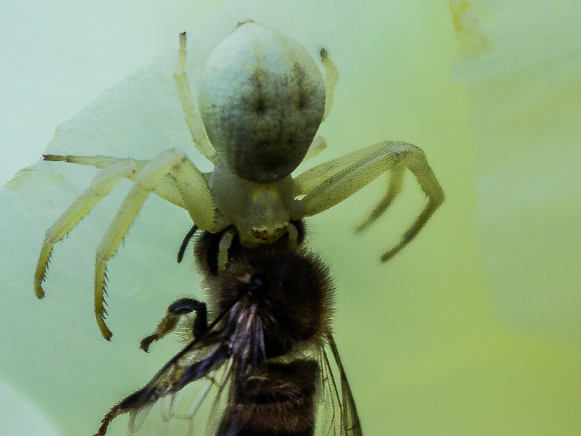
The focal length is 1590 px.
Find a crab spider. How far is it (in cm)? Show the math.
Pixel: (247, 156)
Edge pixels: (46, 233), (422, 151)
Size in pixels = √((422 - 46)² + (233 - 151)²) = 385 px
Actual size ≈ 1.6 cm
Distance = focal length × actual size / size in pixels = 1590 × 1.6 / 385 = 6.6 cm
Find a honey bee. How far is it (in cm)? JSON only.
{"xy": [258, 383], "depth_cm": 6.4}
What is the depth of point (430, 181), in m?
0.06
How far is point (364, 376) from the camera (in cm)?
6.1
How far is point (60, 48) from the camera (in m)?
0.06
